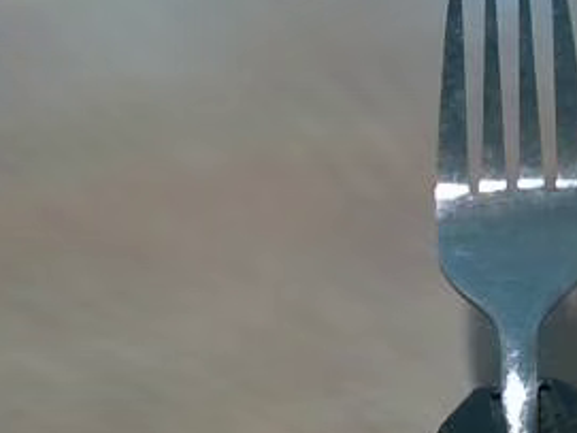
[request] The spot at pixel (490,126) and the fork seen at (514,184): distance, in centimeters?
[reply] 1.0 cm
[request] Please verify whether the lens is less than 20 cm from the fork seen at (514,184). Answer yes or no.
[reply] yes
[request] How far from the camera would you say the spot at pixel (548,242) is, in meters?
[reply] 0.111 m
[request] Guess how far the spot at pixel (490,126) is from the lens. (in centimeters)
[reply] 12.5 cm
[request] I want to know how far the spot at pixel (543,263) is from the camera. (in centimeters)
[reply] 10.9 cm
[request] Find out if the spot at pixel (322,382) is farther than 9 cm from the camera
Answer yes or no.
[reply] yes
